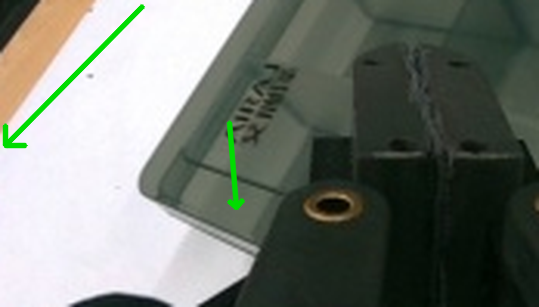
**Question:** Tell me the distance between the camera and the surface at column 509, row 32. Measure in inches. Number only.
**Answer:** 7.6

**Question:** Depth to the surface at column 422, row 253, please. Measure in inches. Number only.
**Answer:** 3.5

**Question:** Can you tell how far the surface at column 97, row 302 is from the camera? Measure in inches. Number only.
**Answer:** 2.7

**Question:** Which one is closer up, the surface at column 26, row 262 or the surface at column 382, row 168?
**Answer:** surface at column 382, row 168

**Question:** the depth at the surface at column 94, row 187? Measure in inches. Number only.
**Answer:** 11.4

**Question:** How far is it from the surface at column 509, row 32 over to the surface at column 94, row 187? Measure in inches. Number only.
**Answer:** 7.1

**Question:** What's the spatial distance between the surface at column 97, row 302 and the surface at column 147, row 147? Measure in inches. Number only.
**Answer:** 8.6

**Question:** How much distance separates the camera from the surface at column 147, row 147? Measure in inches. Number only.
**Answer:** 11.2

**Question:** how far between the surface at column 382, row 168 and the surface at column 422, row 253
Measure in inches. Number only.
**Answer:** 0.5

